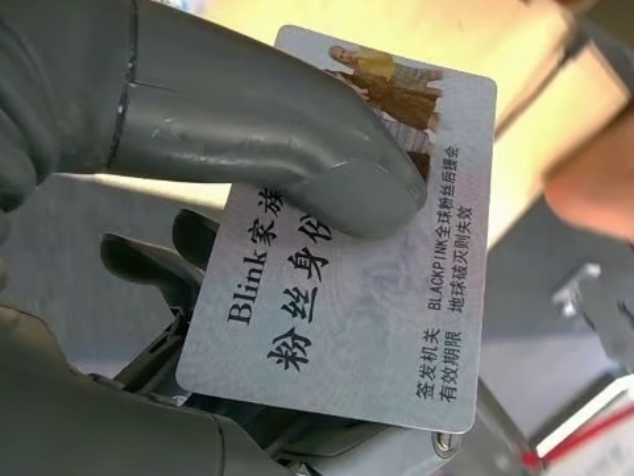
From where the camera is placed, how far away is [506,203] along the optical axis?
2.118 ft

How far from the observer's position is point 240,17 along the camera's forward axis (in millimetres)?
343

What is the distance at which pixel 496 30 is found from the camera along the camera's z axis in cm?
43.9

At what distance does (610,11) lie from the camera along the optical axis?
38.2cm
